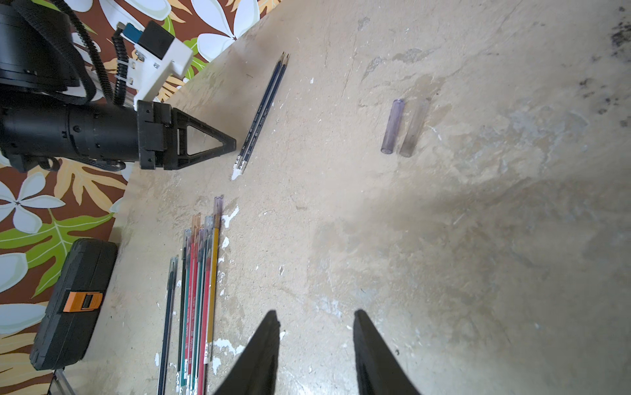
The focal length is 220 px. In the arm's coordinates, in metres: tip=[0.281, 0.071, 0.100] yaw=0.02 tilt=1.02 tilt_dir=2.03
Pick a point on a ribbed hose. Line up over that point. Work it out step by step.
Ribbed hose: at (119, 44)
Going straight down, the gripper lands at: (386, 315)
Offset right in the image: about -0.195 m
Offset up in the image: about 0.238 m
Image right, in the arm's axes = (cos(yaw), sin(yaw)) = (cos(0.02), sin(0.02)) = (1.000, 0.020)
Image up, in the arm's axes = (-sin(yaw), cos(yaw)) = (-0.020, 1.000)
Move = offset right * image right + offset up * image up = -0.195 * (1.000, 0.020) + 0.238 * (-0.020, 1.000) = (-0.200, 0.234) m
Goal = tip + move = (0.281, 0.071) + (-0.200, 0.234) = (0.081, 0.305) m
Length of the move = sqrt((-0.200)^2 + 0.234^2) = 0.308 m
Lined up already (within 0.02 m)? 0.308 >= 0.02, so no
